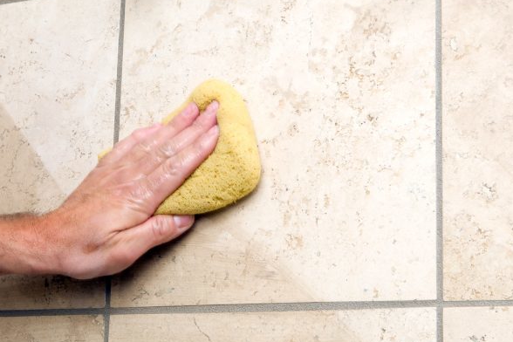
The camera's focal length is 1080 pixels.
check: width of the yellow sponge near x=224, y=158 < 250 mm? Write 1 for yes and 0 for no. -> 1
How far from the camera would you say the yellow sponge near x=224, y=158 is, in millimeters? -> The camera is 952 mm from the yellow sponge near x=224, y=158.
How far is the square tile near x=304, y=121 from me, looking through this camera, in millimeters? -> 972 mm from the camera.
